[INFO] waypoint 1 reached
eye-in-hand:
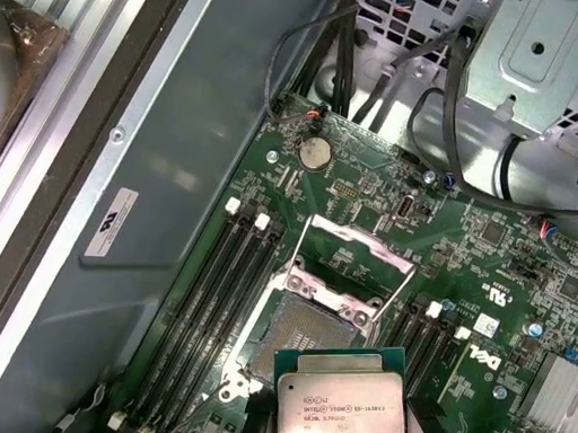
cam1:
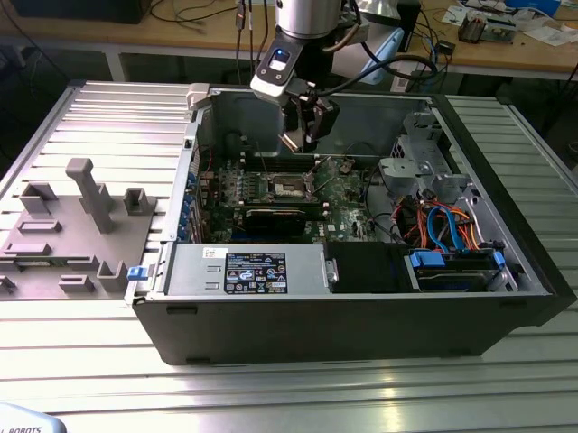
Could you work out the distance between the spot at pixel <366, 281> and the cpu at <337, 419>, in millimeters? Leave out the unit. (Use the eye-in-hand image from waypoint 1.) 141
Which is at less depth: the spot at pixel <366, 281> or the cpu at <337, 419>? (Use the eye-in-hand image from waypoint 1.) cpu at <337, 419>
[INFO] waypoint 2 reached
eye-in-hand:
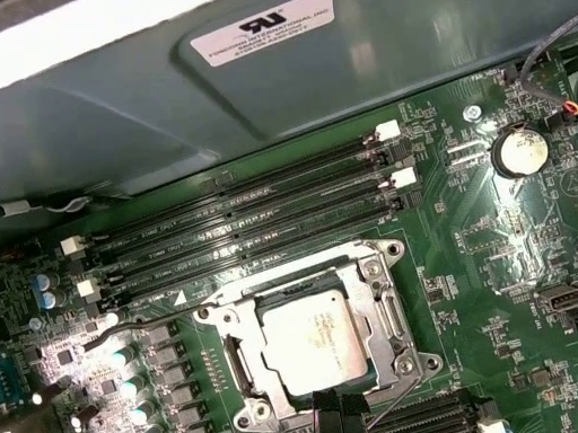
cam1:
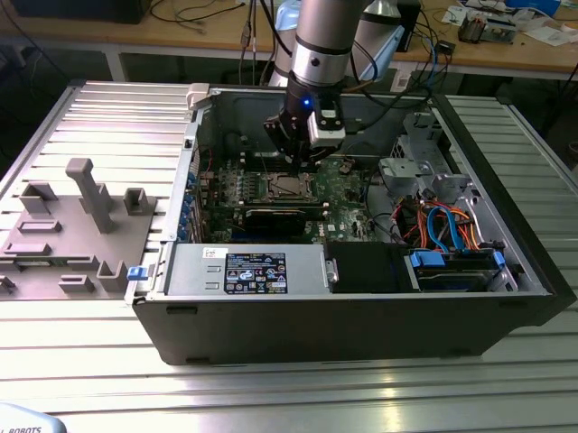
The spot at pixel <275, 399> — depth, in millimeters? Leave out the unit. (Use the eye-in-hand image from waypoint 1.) 144
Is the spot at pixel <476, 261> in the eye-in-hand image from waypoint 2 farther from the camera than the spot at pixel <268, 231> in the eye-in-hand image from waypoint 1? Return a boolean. false
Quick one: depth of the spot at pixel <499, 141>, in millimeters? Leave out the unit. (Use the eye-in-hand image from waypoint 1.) 294
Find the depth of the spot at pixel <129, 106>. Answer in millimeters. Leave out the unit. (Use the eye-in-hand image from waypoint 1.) 144
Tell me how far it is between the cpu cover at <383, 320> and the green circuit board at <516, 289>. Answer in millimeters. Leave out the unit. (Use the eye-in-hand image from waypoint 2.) 62
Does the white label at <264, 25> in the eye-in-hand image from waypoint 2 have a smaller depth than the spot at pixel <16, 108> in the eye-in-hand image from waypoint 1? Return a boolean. true
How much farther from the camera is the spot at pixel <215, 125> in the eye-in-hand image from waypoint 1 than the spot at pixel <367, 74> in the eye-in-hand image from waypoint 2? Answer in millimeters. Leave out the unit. 72
